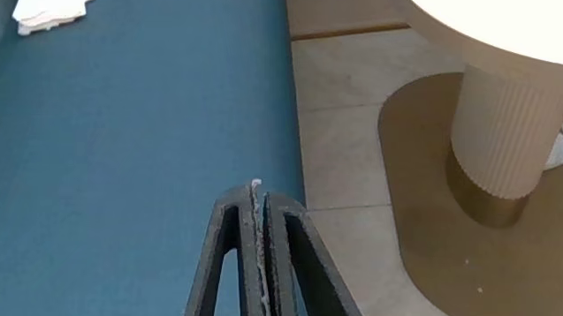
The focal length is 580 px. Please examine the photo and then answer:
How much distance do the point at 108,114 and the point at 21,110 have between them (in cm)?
15.4

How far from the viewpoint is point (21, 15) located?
1033mm

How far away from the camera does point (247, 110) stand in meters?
0.84

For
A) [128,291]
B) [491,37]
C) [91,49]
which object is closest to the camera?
[491,37]

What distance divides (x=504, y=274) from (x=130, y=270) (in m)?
0.75

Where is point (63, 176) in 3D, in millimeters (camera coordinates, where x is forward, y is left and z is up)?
(778, 307, -24)

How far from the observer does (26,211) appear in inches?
29.12

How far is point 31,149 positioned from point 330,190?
0.66m

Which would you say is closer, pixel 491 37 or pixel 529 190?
pixel 491 37

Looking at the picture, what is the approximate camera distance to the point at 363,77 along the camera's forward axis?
1.55 meters

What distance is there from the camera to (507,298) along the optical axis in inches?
42.72

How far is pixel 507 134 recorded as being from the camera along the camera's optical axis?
3.403 feet

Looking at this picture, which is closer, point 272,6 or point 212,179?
point 212,179

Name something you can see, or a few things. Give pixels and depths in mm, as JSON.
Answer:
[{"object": "table pedestal", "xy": [505, 131], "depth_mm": 1039}]

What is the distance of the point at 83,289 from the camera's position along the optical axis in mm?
649

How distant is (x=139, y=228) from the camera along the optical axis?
2.314 ft

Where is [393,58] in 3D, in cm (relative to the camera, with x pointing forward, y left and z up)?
(159.8, -28.1, 25.3)

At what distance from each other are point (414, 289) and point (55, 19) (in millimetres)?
832
